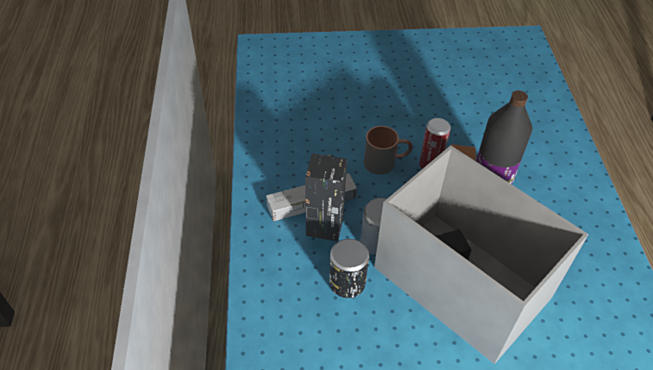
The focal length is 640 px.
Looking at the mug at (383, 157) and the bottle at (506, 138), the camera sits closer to the bottle.
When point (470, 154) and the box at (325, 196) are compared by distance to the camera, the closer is the box at (325, 196).
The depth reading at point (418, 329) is 4 feet.
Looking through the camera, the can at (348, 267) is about 4 feet away.
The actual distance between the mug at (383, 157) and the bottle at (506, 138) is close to 1 foot.
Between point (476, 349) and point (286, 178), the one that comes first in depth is point (476, 349).
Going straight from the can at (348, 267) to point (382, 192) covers 1 foot.
